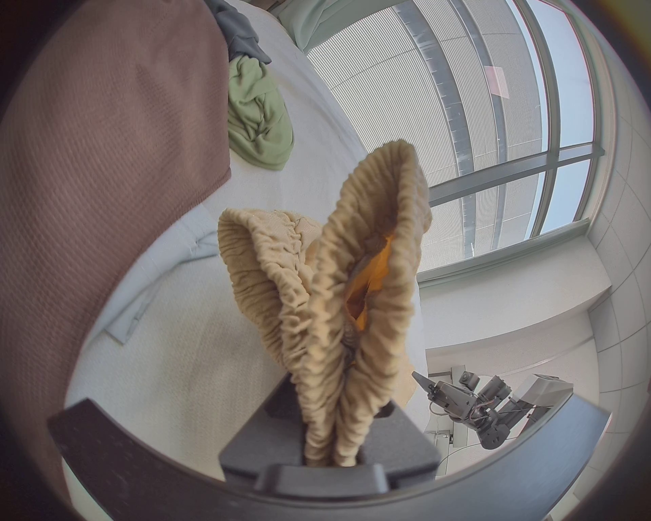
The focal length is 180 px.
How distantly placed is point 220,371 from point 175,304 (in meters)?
0.047

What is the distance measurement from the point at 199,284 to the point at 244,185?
90 mm

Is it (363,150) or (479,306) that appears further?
(479,306)

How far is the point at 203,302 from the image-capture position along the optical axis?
90mm

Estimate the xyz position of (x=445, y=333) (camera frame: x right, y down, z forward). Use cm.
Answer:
(130.2, 78.0, 159.2)

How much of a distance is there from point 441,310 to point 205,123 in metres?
2.242

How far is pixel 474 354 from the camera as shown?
5.048 ft

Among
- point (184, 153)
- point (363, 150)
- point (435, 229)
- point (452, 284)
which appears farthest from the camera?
point (452, 284)

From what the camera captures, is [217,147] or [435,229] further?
[435,229]

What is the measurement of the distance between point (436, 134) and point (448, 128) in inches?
3.89

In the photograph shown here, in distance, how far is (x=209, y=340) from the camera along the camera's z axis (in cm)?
8.6

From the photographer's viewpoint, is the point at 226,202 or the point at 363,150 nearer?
the point at 226,202

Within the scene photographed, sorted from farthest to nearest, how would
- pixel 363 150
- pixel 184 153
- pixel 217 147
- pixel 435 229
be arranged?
pixel 435 229
pixel 363 150
pixel 217 147
pixel 184 153

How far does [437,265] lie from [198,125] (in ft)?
7.274

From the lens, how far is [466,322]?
1507mm

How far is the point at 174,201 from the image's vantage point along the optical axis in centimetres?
7.0

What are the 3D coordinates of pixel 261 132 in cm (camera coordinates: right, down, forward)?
(-5.9, -11.9, 13.6)

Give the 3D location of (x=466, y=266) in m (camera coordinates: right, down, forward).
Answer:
(1.562, 0.064, 1.633)

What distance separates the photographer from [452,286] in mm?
1751

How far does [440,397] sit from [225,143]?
1.570 feet

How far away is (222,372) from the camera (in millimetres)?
85

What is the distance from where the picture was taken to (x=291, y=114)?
23.0cm

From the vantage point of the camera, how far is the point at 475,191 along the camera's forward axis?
3.467 ft
